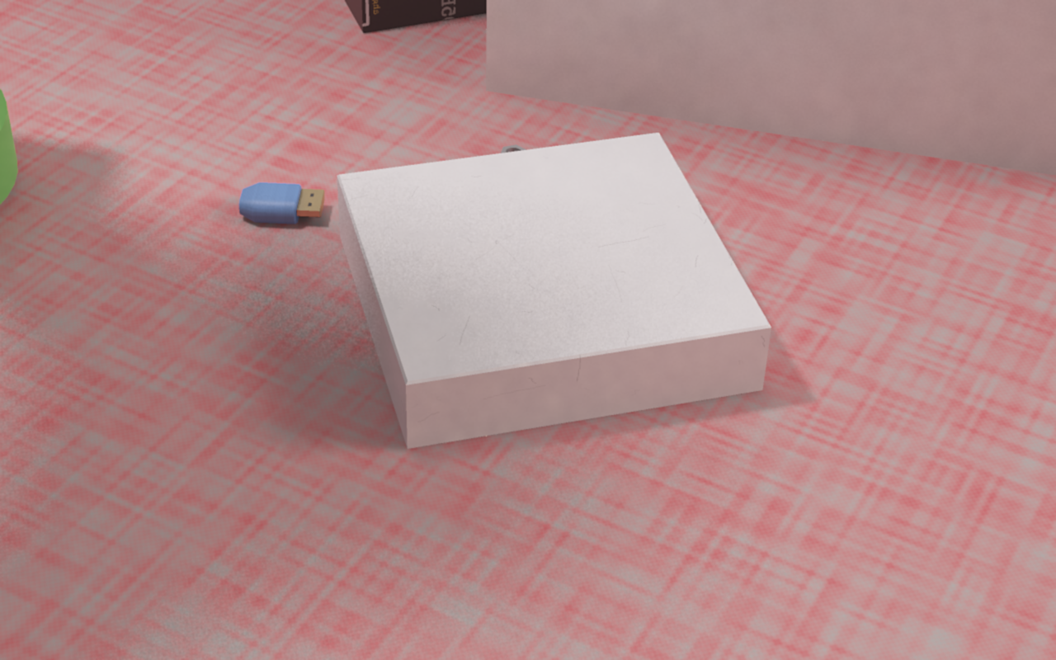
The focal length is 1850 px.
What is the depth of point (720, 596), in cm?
56.3
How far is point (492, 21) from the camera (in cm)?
75.9
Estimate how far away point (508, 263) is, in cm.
64.0
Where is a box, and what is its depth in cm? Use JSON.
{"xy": [546, 289], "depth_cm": 63.0}
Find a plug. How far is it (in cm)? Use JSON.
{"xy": [280, 202], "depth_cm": 69.8}
